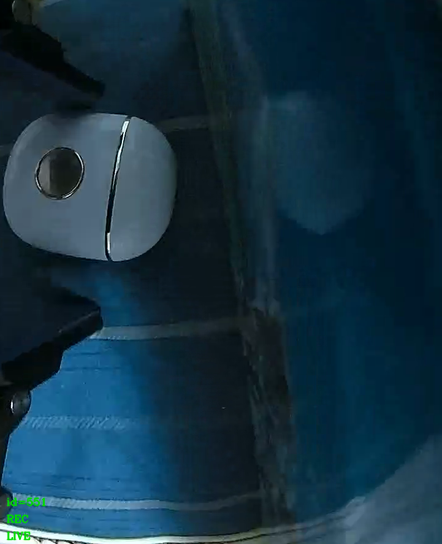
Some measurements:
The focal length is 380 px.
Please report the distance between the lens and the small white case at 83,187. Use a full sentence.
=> The camera is separated from the small white case at 83,187 by 3.9 inches.
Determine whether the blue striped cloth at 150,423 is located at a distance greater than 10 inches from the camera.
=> nope
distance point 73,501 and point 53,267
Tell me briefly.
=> The distance from point 73,501 to point 53,267 is 3.7 inches.
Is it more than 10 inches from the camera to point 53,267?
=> nope
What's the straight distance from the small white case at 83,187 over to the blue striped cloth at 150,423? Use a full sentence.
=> The distance from the small white case at 83,187 to the blue striped cloth at 150,423 is 3.2 inches.
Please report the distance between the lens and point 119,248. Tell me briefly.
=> The image puts point 119,248 at a depth of 4.1 inches.
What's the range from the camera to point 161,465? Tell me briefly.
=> Point 161,465 lies at roughly 4.8 inches from the camera.
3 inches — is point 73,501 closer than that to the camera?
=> nope
